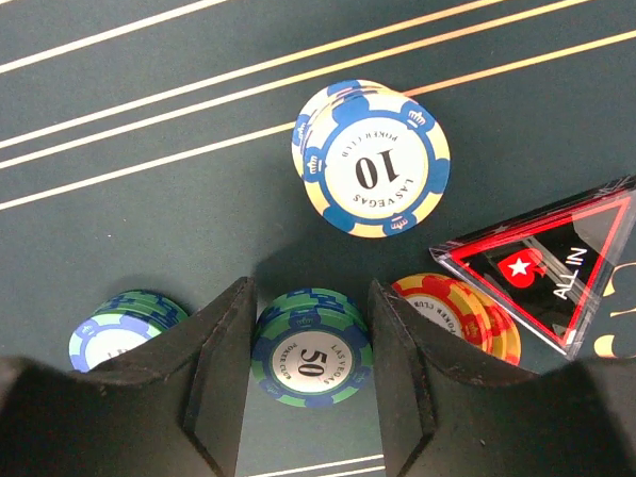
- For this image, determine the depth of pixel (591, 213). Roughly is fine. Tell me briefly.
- Around 5 inches.
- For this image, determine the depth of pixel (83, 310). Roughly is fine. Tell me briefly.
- Around 6 inches.
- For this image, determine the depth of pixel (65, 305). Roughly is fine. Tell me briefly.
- Around 6 inches.
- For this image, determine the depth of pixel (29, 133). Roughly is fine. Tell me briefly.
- Around 5 inches.
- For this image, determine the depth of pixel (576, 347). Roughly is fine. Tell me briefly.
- Around 6 inches.
